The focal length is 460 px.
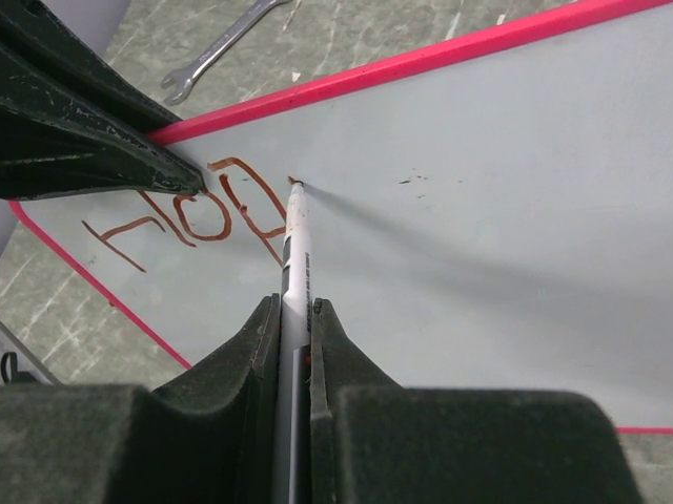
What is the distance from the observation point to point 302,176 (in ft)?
0.593

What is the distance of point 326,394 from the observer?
74mm

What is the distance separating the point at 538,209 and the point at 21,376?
0.608m

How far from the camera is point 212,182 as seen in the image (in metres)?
0.192

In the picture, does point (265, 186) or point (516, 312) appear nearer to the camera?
point (265, 186)

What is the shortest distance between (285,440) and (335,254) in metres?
0.129

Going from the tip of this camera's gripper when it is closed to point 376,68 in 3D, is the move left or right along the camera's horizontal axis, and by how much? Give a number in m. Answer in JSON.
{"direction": "right", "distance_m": 0.025}

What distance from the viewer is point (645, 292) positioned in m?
0.212

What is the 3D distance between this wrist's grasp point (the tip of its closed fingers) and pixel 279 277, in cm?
8.5

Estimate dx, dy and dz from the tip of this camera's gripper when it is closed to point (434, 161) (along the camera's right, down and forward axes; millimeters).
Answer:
(49, -52, 21)

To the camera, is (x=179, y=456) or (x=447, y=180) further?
(x=447, y=180)

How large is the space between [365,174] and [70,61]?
0.110m

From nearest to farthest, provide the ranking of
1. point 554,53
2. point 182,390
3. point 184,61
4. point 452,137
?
point 182,390 → point 554,53 → point 452,137 → point 184,61

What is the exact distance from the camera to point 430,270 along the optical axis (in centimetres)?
21.6

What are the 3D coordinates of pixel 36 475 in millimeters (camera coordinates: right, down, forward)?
(-21, 15, 30)

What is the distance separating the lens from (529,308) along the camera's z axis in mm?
230

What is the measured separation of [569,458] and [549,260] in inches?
7.37

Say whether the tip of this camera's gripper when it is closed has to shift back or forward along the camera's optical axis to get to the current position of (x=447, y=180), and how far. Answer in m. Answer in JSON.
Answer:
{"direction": "forward", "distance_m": 0.027}

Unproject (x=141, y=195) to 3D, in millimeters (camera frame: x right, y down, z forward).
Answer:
(-90, -26, 205)

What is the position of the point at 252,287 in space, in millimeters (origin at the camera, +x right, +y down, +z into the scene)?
(-45, 19, 243)

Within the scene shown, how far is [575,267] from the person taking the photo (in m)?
0.205

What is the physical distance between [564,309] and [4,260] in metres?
0.690

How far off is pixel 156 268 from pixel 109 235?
0.096 ft

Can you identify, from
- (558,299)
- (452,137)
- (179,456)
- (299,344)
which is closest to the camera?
(179,456)

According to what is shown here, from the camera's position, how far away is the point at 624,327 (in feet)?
0.762

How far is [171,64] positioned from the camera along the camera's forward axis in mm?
565

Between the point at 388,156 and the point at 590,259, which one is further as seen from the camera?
the point at 590,259
